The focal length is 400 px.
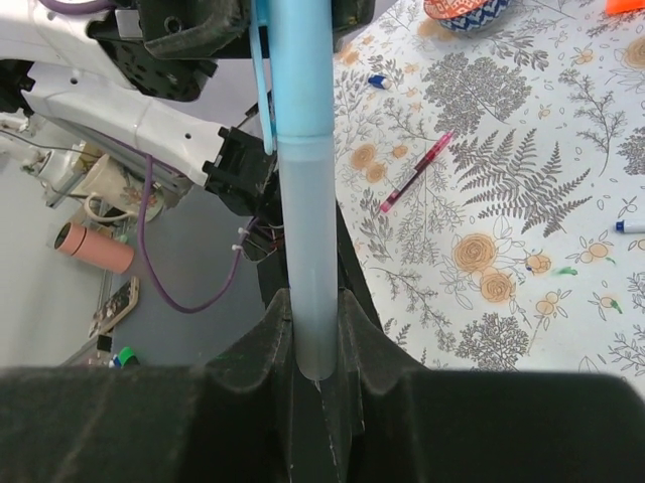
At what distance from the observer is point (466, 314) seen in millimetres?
354

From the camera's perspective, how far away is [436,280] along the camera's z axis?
38.6cm

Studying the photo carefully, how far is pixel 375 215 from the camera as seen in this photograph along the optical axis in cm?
46.9

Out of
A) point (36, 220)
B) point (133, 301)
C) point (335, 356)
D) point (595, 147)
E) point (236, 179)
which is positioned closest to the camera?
point (335, 356)

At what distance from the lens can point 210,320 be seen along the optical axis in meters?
0.58

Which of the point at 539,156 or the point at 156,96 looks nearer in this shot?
the point at 156,96

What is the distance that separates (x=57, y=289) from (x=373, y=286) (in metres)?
2.35

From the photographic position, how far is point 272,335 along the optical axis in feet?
0.32

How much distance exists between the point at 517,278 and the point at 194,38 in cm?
32.1

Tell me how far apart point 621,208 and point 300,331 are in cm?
31.8

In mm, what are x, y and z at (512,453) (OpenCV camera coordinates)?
(15, 16, 30)

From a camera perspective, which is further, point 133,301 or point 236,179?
point 133,301

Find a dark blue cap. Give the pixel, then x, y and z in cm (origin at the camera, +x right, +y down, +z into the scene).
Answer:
(378,83), at (7.8, -23.0, 55.6)

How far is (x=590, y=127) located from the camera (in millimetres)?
355

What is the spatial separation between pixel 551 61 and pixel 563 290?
251 millimetres

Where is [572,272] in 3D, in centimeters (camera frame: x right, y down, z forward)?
(20.1, 2.1, 31.5)

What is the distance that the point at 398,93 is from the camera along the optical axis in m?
0.53

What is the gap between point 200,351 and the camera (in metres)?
0.57
